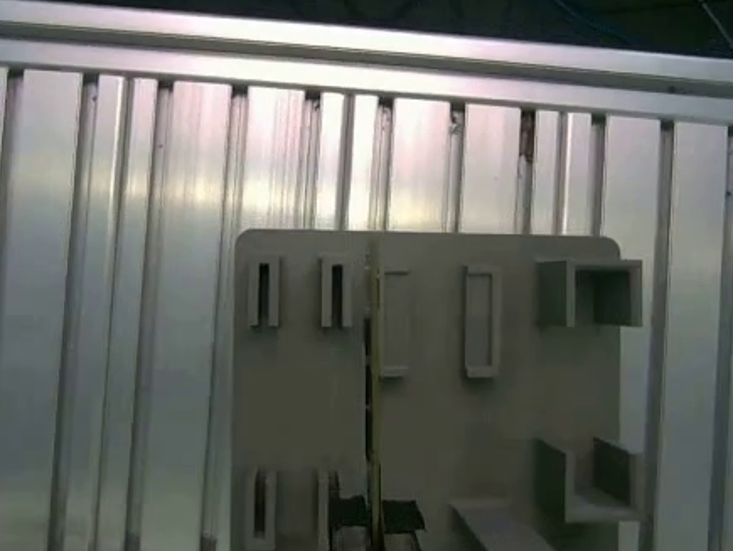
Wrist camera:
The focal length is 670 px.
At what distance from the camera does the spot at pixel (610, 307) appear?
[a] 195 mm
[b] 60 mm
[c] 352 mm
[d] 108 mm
c

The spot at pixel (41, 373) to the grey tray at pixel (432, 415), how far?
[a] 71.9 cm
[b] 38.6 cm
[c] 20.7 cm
c

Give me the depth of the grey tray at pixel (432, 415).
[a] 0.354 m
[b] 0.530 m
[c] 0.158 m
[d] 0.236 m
a

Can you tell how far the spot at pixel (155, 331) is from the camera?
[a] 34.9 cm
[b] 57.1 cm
a

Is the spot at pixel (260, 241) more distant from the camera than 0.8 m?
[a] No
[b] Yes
a

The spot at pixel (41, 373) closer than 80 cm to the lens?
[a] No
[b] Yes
b

